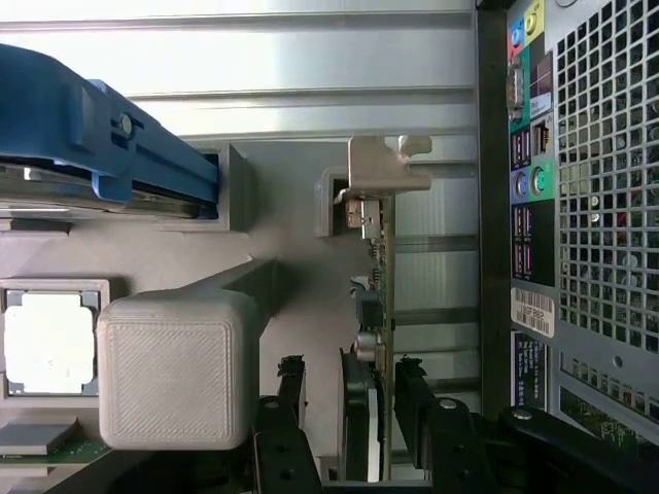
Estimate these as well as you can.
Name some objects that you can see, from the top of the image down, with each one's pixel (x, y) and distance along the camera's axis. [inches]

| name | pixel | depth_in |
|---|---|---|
| blue plastic drive caddy | [48, 111] | 2.5 |
| green circuit board | [79, 451] | 7.8 |

